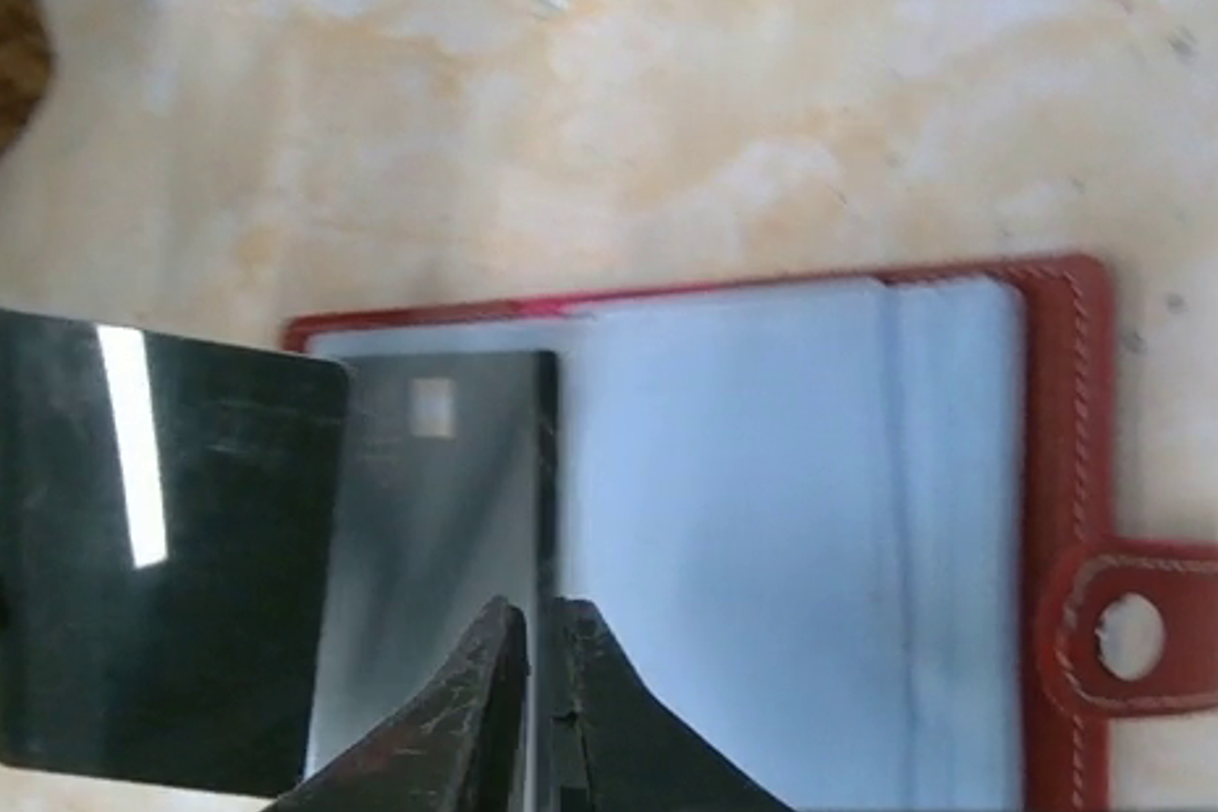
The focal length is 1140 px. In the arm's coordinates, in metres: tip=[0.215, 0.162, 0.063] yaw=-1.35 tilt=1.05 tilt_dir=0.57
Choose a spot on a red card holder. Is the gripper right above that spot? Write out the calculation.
Red card holder: at (1090, 567)
Going straight down, the gripper lands at: (678, 607)
Error right in the picture ~ 0.065 m
Error up in the picture ~ 0.007 m
Picture right, in the arm's axes = (cos(yaw), sin(yaw)) = (cos(-1.35), sin(-1.35)) = (0.219, -0.976)
Picture up, in the arm's axes = (-sin(yaw), cos(yaw)) = (0.976, 0.219)
Move = error right * picture right + error up * picture up = 0.065 * (0.219, -0.976) + 0.007 * (0.976, 0.219) = (0.021, -0.062) m
Goal = tip + move = (0.215, 0.162) + (0.021, -0.062) = (0.236, 0.100) m
Distance to move = sqrt(0.021**2 + (-0.062)**2) = 0.065 m
Lined up (within 0.02 m)? 0.065 >= 0.02, so no
